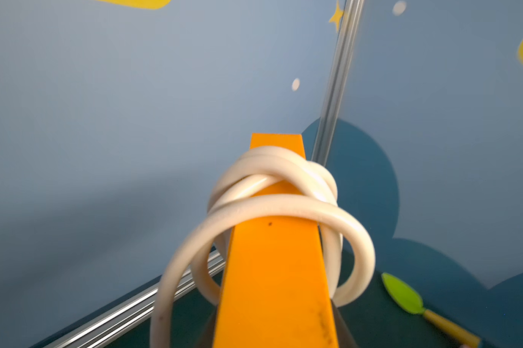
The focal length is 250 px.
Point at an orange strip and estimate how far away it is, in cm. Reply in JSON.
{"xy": [275, 324], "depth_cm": 6.8}
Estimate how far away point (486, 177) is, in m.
0.507
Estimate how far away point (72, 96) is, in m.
0.275
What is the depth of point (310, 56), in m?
0.560
